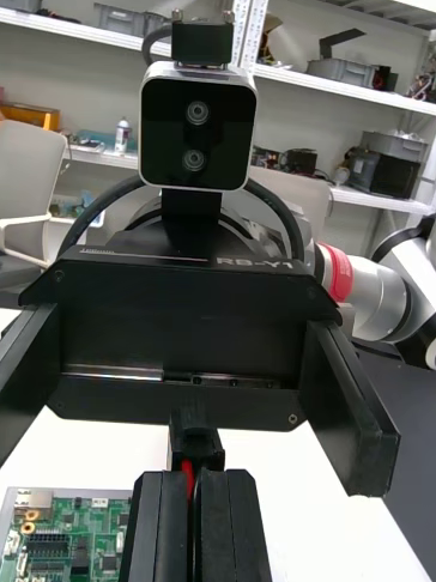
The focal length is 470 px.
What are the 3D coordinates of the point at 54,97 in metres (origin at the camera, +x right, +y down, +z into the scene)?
(-0.872, -1.034, 2.437)

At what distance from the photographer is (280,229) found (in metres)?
0.231

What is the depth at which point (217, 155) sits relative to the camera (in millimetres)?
170

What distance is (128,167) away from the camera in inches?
94.28

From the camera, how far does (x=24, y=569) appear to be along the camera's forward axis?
302 millimetres

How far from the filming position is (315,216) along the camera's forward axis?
1.916m

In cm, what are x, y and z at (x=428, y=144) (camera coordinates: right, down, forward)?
(122.8, -86.0, 272.9)

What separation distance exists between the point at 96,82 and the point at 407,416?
2261 millimetres

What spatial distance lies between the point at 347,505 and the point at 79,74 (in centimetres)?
246.0

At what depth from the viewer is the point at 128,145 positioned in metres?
2.524

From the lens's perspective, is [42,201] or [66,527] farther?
[42,201]

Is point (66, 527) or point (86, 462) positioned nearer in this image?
point (66, 527)

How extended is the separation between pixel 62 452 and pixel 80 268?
0.512 m

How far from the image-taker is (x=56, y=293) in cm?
16.5

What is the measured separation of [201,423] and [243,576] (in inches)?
1.83

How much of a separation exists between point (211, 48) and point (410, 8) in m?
2.791

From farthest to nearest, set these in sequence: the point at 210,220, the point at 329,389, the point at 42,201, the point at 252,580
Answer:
the point at 42,201 > the point at 210,220 > the point at 329,389 > the point at 252,580

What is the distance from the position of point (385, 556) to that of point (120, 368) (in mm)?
528

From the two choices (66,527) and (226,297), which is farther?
(66,527)

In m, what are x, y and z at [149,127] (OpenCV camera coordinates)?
(-0.025, -0.059, 0.166)

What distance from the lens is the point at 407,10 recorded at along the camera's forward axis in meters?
2.409

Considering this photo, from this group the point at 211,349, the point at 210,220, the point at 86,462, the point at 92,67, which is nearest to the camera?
the point at 211,349

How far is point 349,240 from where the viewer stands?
10.302ft
